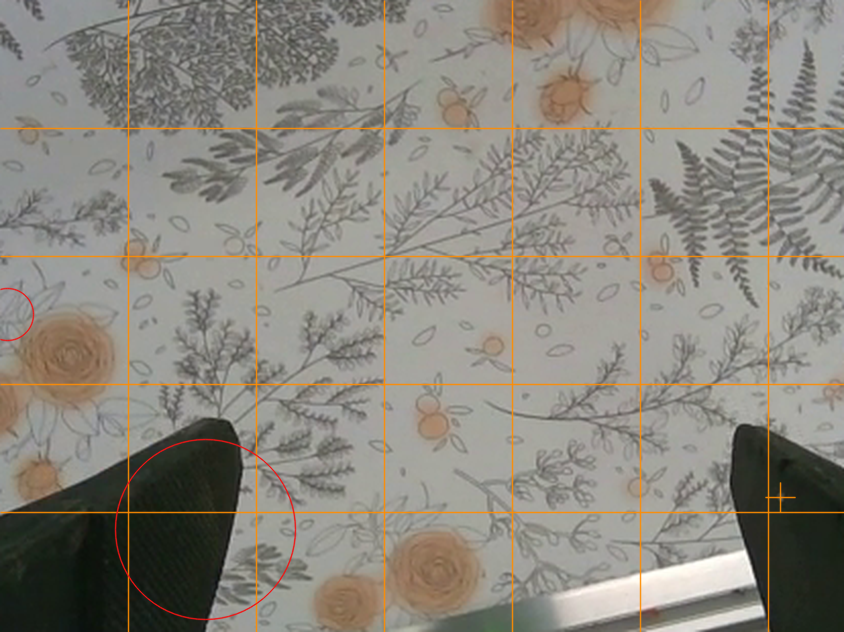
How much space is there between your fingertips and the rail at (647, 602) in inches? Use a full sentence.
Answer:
Measured at the fingertips, my distance to the rail at (647, 602) is 9.6 inches.
